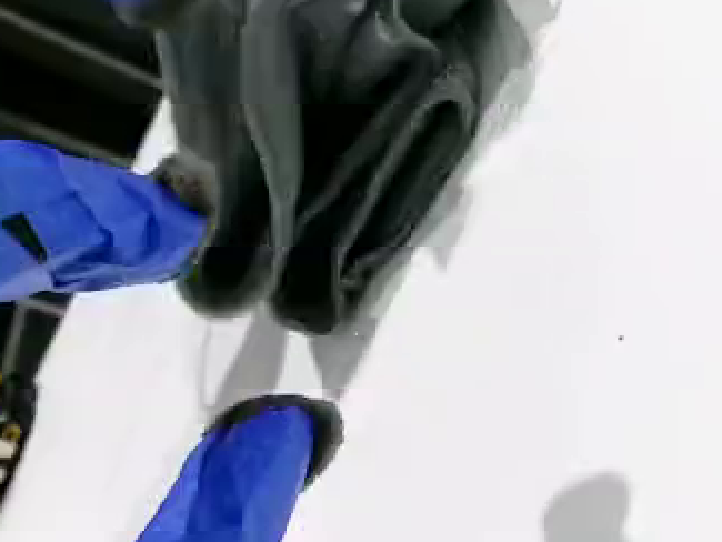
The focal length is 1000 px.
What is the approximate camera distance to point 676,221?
6.43 inches

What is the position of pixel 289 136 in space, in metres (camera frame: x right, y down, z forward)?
(-0.016, -0.030, 0.223)

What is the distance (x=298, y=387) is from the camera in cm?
28.5

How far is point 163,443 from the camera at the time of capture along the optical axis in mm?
399

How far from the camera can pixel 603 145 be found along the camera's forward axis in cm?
18.9

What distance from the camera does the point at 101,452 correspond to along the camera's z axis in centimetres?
49.6

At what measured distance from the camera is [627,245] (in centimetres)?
17.3

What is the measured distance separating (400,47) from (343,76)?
0.050 feet

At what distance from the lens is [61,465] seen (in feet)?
1.92

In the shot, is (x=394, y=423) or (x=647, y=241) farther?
(x=394, y=423)

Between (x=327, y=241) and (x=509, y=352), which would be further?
(x=327, y=241)

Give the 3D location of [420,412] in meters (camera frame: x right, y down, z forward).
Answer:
(0.013, 0.030, 0.215)

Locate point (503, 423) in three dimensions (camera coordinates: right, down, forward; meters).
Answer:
(0.027, 0.029, 0.187)

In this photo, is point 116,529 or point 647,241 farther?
point 116,529

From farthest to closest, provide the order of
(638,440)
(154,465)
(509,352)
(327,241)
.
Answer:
(154,465), (327,241), (509,352), (638,440)

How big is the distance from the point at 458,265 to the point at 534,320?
37mm

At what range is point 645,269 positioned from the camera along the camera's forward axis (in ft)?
0.55

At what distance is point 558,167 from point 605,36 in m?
0.03

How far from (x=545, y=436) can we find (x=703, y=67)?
6.8 cm

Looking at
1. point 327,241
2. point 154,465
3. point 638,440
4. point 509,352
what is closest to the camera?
point 638,440

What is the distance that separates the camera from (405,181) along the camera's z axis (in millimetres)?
245

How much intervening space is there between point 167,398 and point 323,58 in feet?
0.74

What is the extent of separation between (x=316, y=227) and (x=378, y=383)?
41 mm
